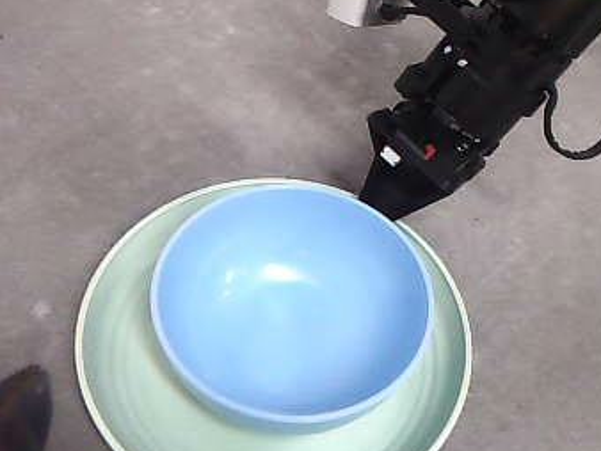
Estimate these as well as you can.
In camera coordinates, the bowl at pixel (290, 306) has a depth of 45 centimetres.
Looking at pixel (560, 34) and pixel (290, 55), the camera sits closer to pixel (560, 34).
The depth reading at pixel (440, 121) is 42 centimetres.
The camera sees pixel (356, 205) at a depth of 44 centimetres.
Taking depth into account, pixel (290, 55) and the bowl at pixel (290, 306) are 21 centimetres apart.
